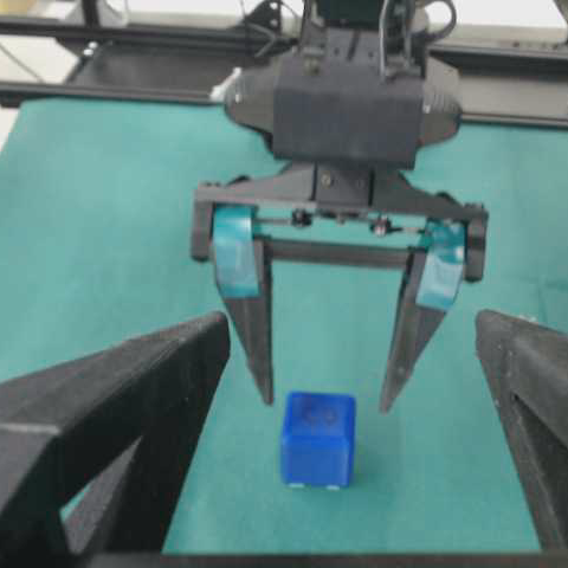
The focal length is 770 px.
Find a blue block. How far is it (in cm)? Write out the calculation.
Location: (317, 441)
Endpoints: (315, 487), (319, 393)
Apparent size = sqrt((319 - 315)**2 + (487 - 393)**2) = 94 px
Physical size ~ 5.3 cm
Distance from the camera = focal length * physical size / apparent size = 770 * 5.3 / 94 = 43.4 cm
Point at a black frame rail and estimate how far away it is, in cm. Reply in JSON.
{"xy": [557, 113], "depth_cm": 77.6}
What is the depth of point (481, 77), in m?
0.82
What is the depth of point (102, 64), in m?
0.79
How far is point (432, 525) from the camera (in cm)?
42.7
